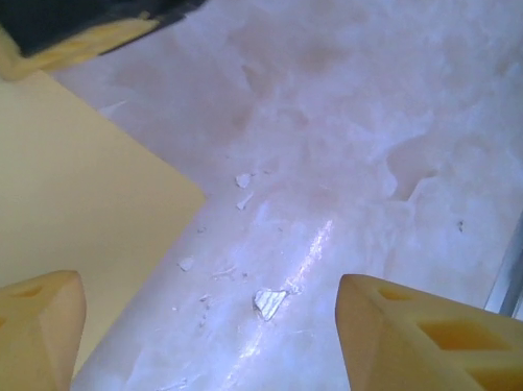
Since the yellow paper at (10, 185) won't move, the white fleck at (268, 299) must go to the left in the image to meet it.
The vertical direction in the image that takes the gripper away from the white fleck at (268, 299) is up.
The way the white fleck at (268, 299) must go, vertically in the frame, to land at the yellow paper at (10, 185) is up.
